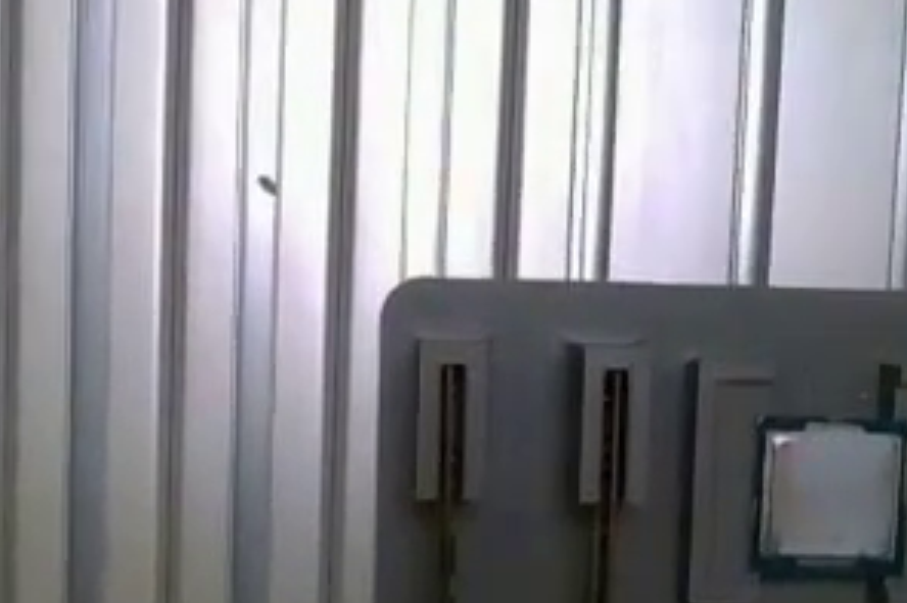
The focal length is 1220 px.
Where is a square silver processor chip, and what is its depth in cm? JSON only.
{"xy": [831, 475], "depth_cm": 27.9}
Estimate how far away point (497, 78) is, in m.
0.289
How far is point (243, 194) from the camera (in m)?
0.290
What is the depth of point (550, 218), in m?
0.292
